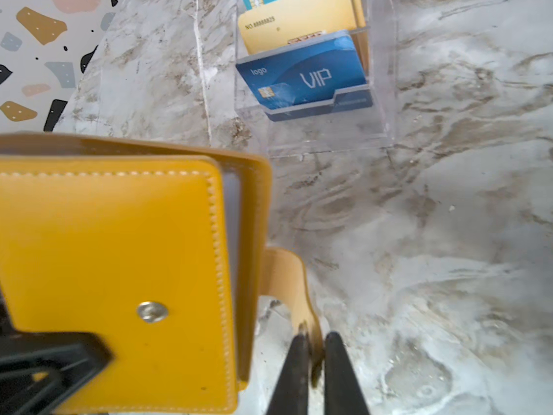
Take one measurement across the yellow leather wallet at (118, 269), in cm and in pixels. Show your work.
True size ≈ 8.4 cm
Opposite edges: (7, 307), (266, 220)
Apparent size = √((266 - 7)² + (307 - 220)²) = 273 px
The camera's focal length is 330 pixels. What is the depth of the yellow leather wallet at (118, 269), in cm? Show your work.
Distance = focal length · true size / apparent size = 330 · 8.4 / 273 = 10.2 cm
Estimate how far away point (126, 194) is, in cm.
8.9
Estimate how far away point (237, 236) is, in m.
0.11
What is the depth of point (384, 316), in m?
0.19
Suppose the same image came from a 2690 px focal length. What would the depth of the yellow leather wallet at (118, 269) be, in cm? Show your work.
Distance = focal length · true size / apparent size = 2690 · 8.4 / 273 = 82.8 cm
